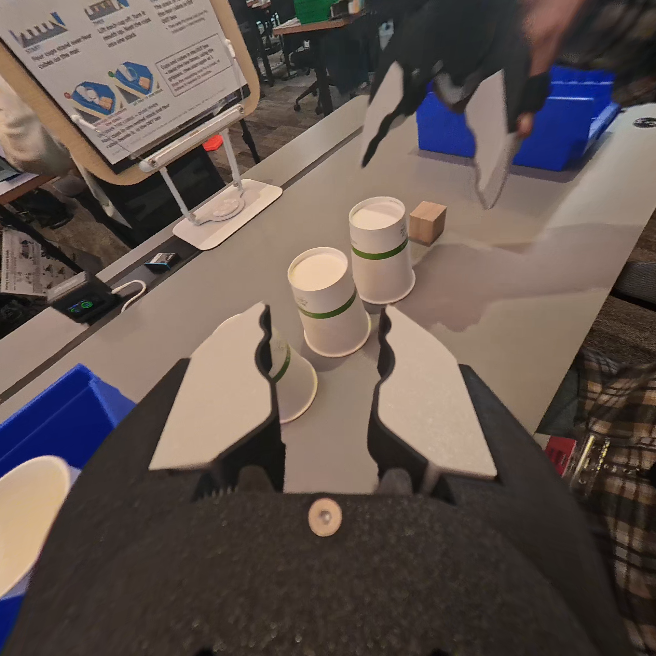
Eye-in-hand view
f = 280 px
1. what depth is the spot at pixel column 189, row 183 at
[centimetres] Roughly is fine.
The depth is 128 cm.
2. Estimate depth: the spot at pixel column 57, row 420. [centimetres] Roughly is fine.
It's about 29 cm away.
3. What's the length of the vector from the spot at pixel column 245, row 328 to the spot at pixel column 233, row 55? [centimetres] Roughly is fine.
About 59 cm, straight-line.
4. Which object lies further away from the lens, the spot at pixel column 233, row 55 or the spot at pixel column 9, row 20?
The spot at pixel column 233, row 55, I'd say.
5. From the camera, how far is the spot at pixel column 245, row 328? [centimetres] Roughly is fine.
I'd estimate 11 cm.
